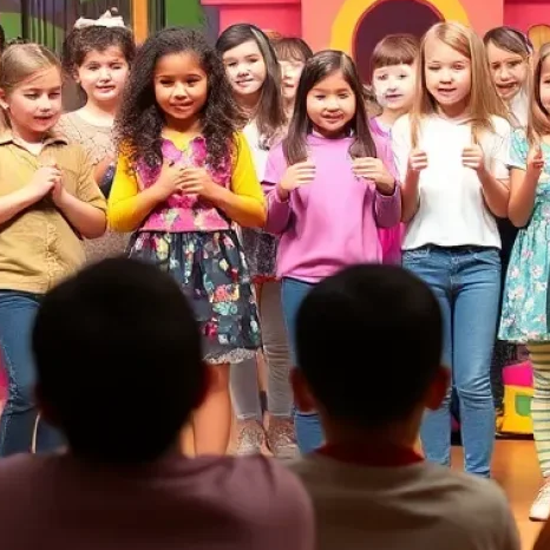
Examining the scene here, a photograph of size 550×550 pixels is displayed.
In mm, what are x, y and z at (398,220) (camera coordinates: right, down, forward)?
(335, -149, 4512)

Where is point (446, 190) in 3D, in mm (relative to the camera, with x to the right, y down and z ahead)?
(471, -232, 4560)

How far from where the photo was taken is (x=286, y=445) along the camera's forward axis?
5.08m

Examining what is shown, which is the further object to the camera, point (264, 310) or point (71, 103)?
point (71, 103)

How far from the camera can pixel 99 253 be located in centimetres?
502

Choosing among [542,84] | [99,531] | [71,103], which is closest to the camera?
[99,531]

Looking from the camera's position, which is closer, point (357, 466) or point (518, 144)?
point (357, 466)

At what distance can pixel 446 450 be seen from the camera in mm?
4589

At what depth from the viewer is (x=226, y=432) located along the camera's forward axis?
4348 millimetres

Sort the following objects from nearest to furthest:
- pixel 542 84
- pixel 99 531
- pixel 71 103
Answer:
1. pixel 99 531
2. pixel 542 84
3. pixel 71 103

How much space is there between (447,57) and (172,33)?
2.55 ft

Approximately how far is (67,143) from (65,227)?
0.24m

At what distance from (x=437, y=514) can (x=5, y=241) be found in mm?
2470

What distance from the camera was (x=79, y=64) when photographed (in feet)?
16.5

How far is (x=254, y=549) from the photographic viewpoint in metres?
1.72

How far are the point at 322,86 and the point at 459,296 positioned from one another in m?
0.69

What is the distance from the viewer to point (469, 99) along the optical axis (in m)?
4.65

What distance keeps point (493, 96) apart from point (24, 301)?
56.7 inches

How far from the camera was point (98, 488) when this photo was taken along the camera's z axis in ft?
5.66

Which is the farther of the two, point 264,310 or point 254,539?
point 264,310

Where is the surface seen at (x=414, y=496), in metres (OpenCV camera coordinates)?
(0.16, 0.26, 1.94)

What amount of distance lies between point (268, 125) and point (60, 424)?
3.30m

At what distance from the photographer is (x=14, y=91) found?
4.27 metres
